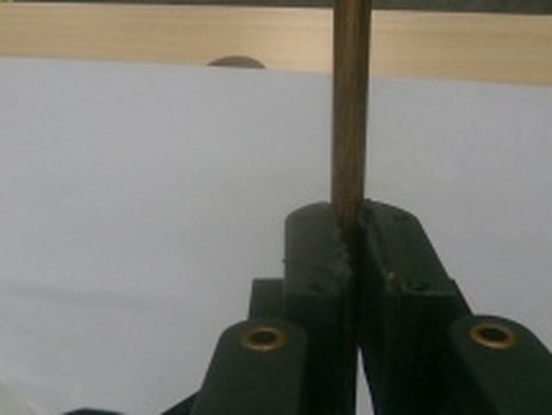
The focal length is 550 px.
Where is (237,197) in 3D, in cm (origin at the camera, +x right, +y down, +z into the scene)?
(-2.0, -0.5, 29.2)

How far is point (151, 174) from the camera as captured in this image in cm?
30.6

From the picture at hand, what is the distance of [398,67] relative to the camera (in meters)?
0.37

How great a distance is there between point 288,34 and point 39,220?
0.22m

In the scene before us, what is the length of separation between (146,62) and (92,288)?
0.634 feet

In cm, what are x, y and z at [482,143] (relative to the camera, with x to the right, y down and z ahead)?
(11.3, -3.5, 29.9)

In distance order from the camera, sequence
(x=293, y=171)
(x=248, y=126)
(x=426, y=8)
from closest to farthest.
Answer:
(x=293, y=171) < (x=248, y=126) < (x=426, y=8)

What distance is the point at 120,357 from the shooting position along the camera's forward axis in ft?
0.80

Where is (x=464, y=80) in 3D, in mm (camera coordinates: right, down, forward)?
(125, -84, 362)

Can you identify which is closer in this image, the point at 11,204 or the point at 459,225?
the point at 459,225

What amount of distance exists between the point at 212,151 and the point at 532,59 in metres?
0.23

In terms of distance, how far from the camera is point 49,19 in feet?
1.45

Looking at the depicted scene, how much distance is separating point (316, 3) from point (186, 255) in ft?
4.70

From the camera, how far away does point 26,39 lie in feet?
1.40

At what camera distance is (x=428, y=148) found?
300 mm

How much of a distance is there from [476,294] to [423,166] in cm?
7.7

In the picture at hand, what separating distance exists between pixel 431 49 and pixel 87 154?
238 mm

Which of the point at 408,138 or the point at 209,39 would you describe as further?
the point at 209,39

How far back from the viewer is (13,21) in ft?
1.45

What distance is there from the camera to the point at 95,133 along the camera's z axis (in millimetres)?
328

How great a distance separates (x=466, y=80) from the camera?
36.1 centimetres

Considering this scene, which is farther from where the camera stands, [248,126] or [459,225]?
[248,126]

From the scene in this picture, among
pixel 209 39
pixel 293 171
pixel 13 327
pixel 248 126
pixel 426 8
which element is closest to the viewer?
pixel 13 327
